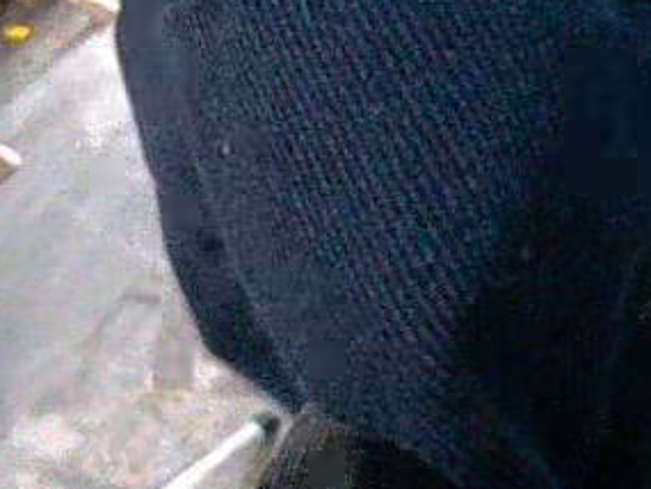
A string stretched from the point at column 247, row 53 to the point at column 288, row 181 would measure 0.009m.
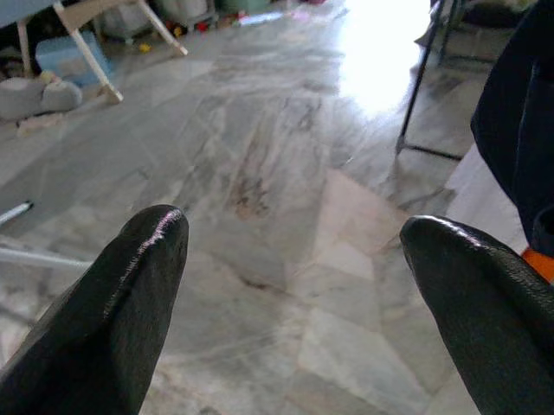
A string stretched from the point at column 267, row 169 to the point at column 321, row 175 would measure 0.189m.
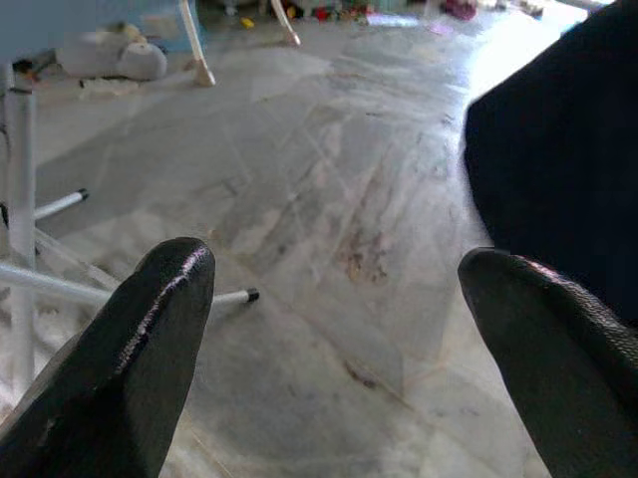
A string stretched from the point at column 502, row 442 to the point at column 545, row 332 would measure 0.850m.
